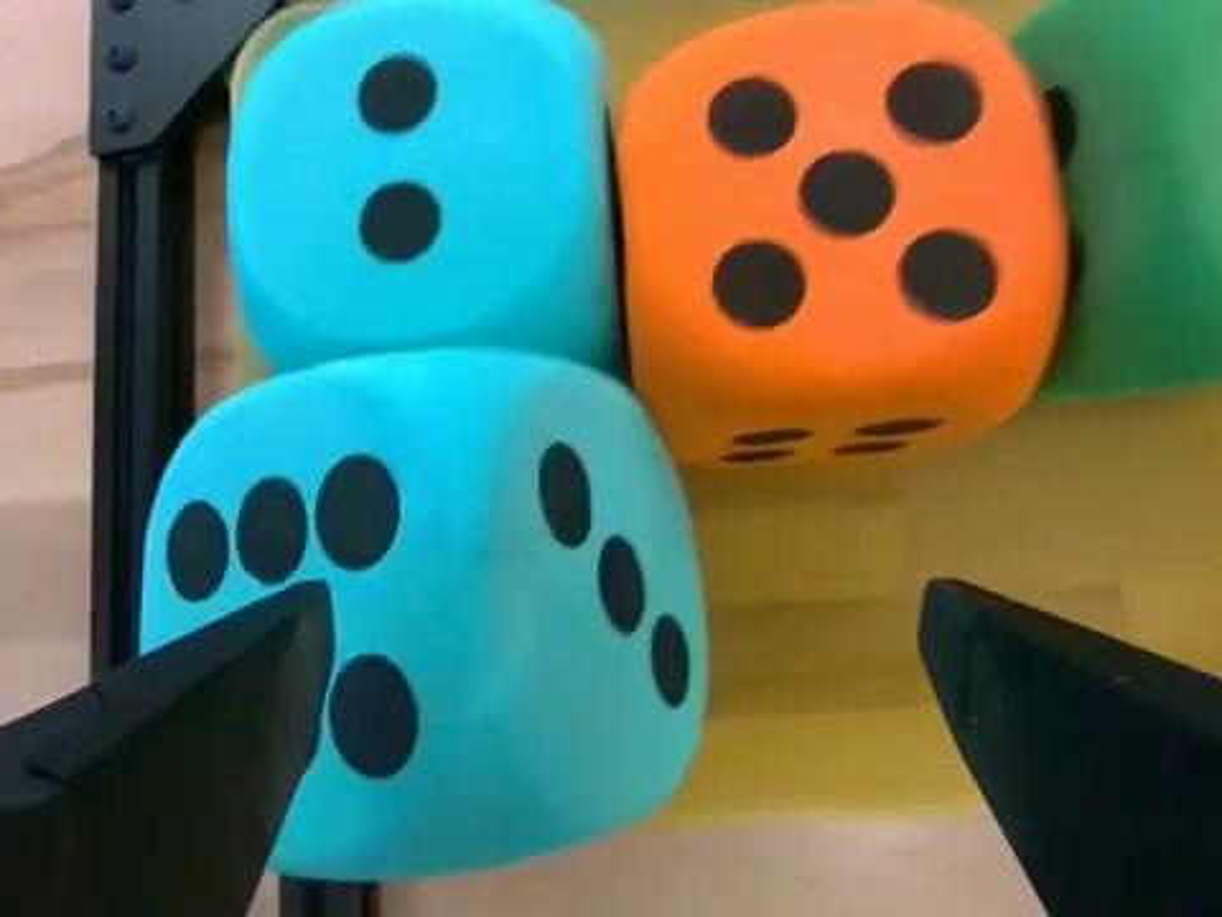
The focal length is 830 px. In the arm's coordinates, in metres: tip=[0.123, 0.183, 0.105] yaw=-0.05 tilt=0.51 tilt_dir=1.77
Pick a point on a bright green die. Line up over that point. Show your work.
Bright green die: at (1202, 90)
Going straight down, the gripper lands at: (646, 602)
Error right in the image ≈ 0.093 m
Error up in the image ≈ 0.083 m
Image right, in the arm's axes = (cos(yaw), sin(yaw)) = (cos(-0.05), sin(-0.05)) = (0.999, -0.050)
Image up, in the arm's axes = (-sin(yaw), cos(yaw)) = (0.050, 0.999)
Move = error right * image right + error up * image up = 0.093 * (0.999, -0.050) + 0.083 * (0.050, 0.999) = (0.097, 0.078) m
Target = tip + move = (0.123, 0.183) + (0.097, 0.078) = (0.220, 0.261) m
Length of the move = sqrt(0.097^2 + 0.078^2) = 0.124 m
Lined up before moving (within 0.02 m)? 0.124 >= 0.02, so no
